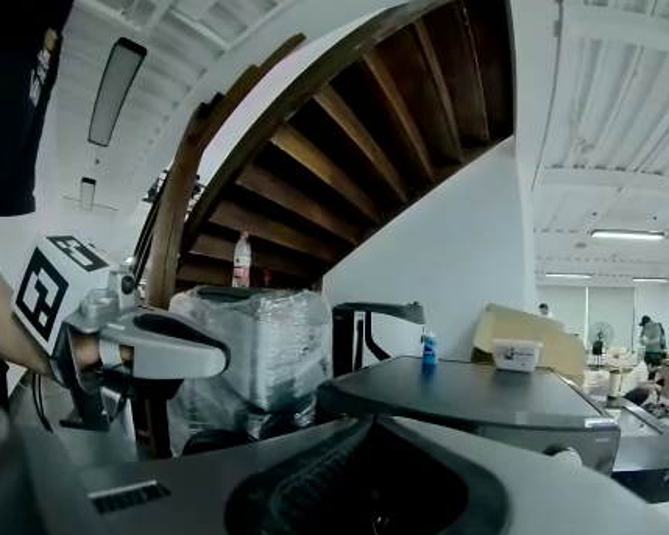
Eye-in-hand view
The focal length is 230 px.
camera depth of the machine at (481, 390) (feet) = 1.4
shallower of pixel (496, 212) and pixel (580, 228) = pixel (496, 212)
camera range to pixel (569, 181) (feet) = 5.4
